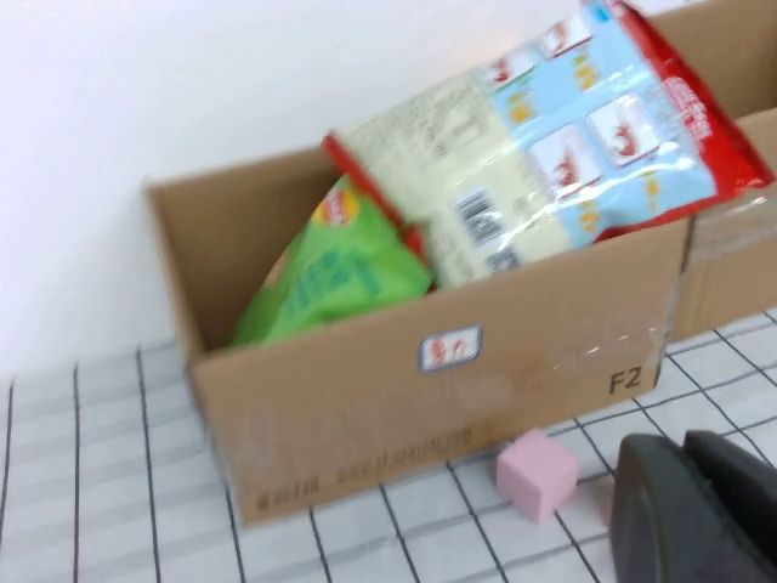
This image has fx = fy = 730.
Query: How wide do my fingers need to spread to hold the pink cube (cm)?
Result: 5 centimetres
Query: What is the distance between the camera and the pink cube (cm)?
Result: 44 centimetres
